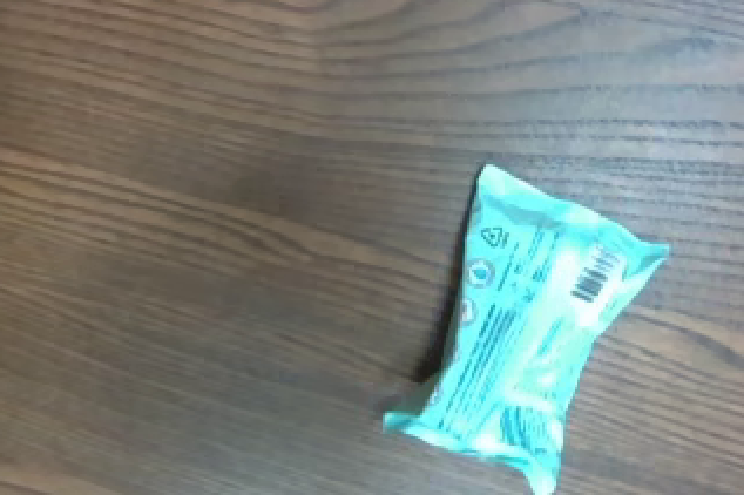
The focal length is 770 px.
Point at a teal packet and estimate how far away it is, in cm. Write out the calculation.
Pixel: (557, 266)
Edges: (465, 454), (577, 205)
Span in the image = sqrt((577 - 465)^2 + (454 - 205)^2) = 273 px
Real span ≈ 12.1 cm
Distance from the camera = focal length * real span / span in the image = 770 * 12.1 / 273 = 34.1 cm
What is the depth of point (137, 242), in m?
0.387
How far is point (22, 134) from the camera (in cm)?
39.2
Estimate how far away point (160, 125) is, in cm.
37.7
